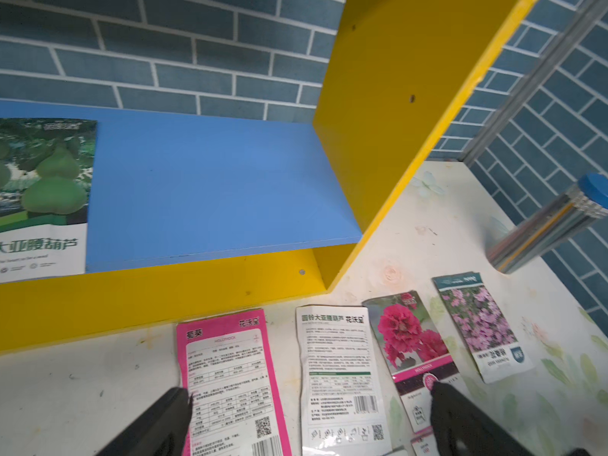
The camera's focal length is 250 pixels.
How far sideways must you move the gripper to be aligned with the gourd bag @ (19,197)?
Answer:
Left by 0.235 m
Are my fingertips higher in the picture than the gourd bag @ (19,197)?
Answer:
No
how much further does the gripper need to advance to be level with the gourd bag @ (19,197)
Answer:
Approx. 0.139 m
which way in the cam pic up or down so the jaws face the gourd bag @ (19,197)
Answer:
Up
